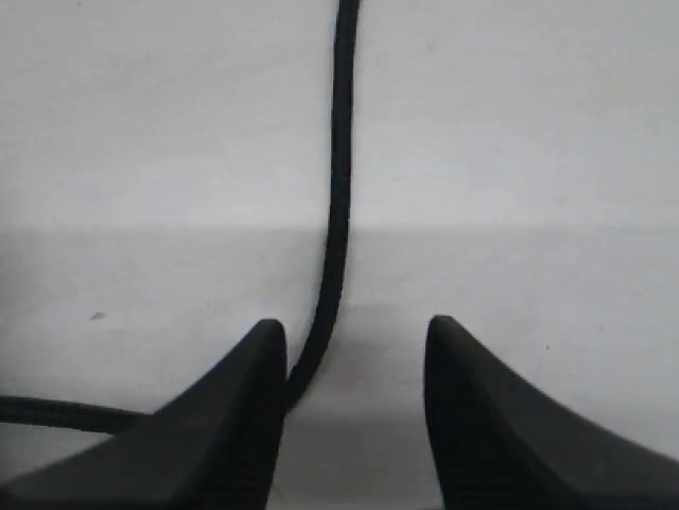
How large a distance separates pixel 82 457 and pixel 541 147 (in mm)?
156

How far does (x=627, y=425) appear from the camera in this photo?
16.4 cm

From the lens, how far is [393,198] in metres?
0.170

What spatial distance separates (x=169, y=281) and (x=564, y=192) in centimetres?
13.1

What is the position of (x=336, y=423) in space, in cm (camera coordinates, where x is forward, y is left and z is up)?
(16.3, 0.0, -5.9)

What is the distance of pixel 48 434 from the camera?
0.529 feet

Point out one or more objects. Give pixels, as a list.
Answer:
- cord [340, 191]

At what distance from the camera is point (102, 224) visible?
0.168 metres

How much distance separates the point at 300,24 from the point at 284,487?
0.487 ft

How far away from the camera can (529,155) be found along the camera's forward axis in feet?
0.565

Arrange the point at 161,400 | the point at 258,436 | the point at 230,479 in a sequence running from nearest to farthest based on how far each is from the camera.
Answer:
the point at 230,479
the point at 258,436
the point at 161,400

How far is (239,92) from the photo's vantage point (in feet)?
0.570

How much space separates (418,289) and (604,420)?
2.74 inches

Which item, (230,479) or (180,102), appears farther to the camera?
(180,102)

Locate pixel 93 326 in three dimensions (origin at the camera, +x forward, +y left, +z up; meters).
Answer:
(0.165, 0.076, -0.029)

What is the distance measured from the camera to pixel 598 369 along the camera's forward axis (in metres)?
0.166

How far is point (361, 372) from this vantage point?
0.165m
